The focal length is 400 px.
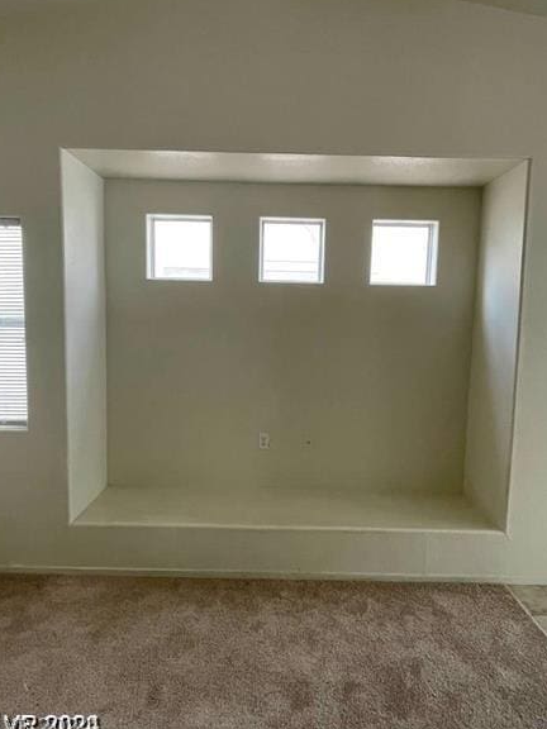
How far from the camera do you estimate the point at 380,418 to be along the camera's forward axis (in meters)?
2.89

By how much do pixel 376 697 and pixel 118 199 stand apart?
3081 mm

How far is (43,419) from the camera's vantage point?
2.27m

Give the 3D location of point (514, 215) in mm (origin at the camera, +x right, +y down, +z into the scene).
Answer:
(1390, -858, 2303)

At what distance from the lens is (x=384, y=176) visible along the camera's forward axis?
2520 mm

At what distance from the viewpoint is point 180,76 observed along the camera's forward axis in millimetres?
2102

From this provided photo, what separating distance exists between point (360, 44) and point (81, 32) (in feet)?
4.81

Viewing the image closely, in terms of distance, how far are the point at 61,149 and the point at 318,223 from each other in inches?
63.3

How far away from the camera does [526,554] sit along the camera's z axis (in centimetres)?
233

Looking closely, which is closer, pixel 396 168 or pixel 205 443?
pixel 396 168

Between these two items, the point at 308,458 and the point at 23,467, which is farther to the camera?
the point at 308,458

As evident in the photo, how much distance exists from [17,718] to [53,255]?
2074 millimetres

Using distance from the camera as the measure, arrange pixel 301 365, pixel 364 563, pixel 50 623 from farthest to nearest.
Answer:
1. pixel 301 365
2. pixel 364 563
3. pixel 50 623

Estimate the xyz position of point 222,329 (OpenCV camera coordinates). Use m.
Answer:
(-0.36, -0.25, 2.81)

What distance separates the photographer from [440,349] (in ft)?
9.30

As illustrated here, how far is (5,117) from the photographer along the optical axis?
2.11 meters

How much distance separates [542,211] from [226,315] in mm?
1971

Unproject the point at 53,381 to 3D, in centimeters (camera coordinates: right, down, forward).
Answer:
(-125, 10, 225)

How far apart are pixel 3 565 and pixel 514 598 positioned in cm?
294

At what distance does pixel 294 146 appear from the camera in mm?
2144

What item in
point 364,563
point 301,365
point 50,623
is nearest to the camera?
point 50,623

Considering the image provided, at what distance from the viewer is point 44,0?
2035mm

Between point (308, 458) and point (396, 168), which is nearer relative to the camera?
point (396, 168)
